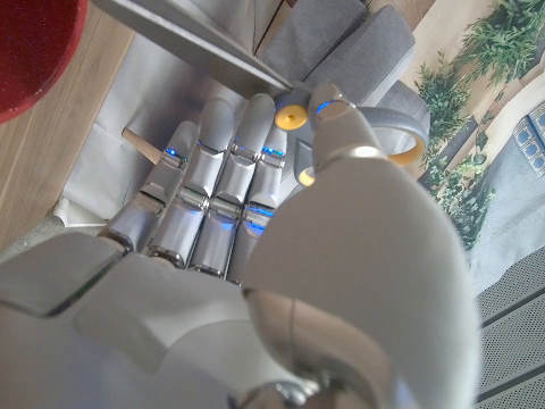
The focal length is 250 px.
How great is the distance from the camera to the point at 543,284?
1.14m

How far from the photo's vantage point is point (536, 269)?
116.7cm

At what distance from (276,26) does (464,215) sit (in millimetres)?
461

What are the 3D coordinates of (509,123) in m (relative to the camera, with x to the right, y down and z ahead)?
(0.398, -0.126, 0.477)

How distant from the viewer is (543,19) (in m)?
0.41

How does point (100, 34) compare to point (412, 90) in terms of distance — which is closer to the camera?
point (100, 34)

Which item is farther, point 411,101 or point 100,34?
point 411,101

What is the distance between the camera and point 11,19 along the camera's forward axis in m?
0.13

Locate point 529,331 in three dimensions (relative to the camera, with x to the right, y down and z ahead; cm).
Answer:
(101.0, 46.7, 109.8)

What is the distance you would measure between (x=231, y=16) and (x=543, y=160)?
0.62 meters

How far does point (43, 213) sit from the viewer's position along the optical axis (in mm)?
466

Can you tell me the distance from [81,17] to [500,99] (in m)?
0.57

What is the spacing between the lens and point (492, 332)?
116.7 cm

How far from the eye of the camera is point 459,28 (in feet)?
1.31

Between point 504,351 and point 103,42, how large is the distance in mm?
1604

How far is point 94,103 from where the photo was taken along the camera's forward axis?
40.2 centimetres

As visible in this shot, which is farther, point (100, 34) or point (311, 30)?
point (311, 30)
